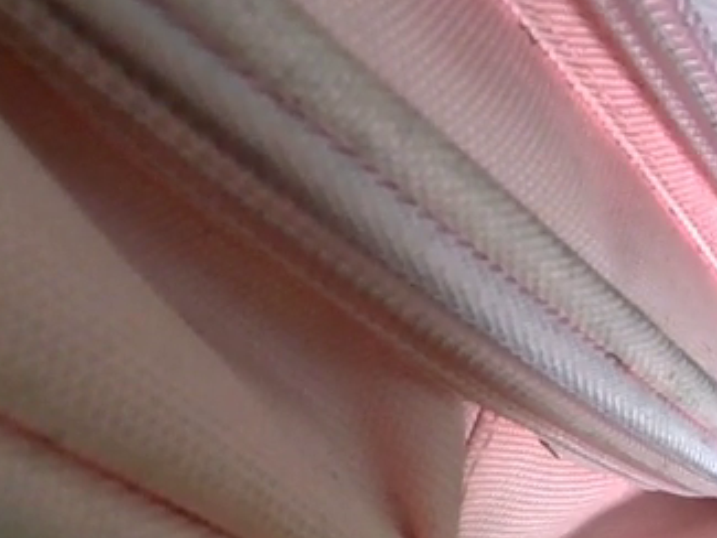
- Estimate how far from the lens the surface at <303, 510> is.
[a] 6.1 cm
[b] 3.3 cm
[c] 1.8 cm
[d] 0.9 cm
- [a] 6.1 cm
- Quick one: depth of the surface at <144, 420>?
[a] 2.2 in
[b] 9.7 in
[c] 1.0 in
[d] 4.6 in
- [a] 2.2 in
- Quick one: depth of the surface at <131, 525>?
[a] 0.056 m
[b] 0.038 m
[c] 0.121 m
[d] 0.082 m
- [a] 0.056 m
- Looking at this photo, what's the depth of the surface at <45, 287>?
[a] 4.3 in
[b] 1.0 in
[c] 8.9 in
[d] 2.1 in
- [d] 2.1 in
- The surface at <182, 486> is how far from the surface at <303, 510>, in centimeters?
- 0.9 cm
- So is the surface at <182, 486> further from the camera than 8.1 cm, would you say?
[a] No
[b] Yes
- [a] No
